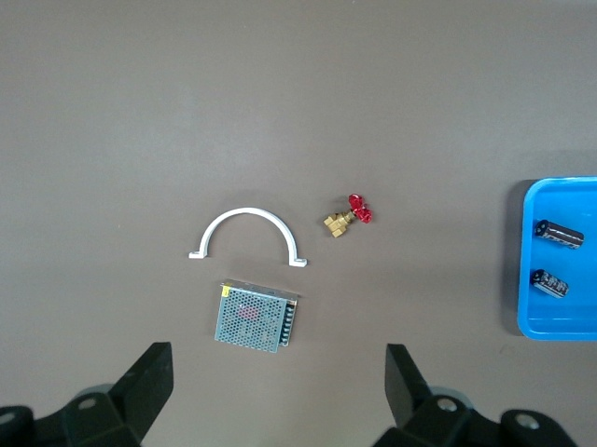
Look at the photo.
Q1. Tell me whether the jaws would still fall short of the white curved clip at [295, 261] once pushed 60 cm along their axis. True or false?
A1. False.

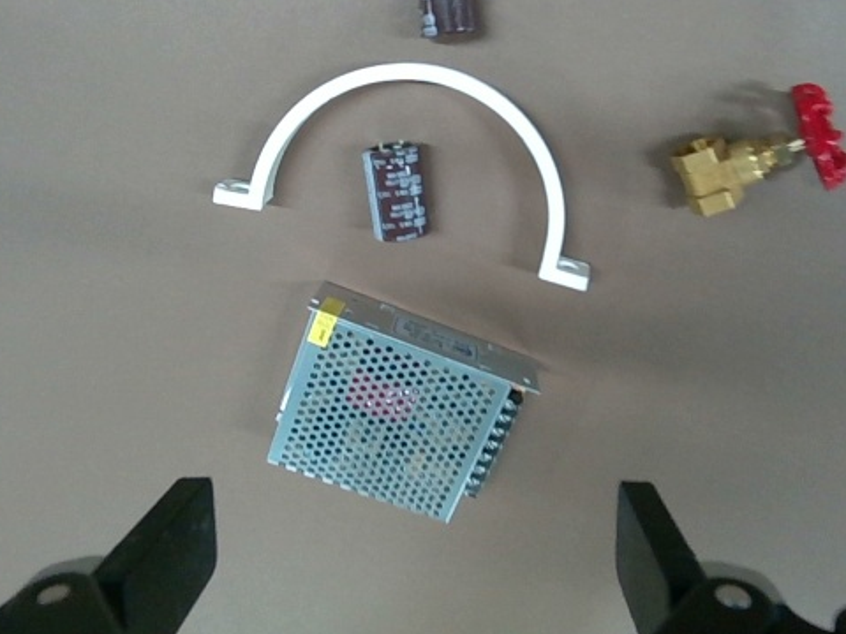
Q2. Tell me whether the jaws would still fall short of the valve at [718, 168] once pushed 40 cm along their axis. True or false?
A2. False.

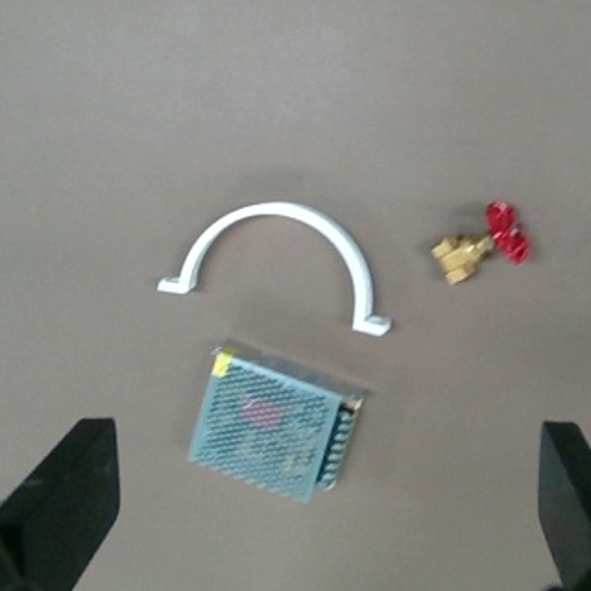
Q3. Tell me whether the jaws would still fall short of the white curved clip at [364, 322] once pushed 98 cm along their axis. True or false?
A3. False.

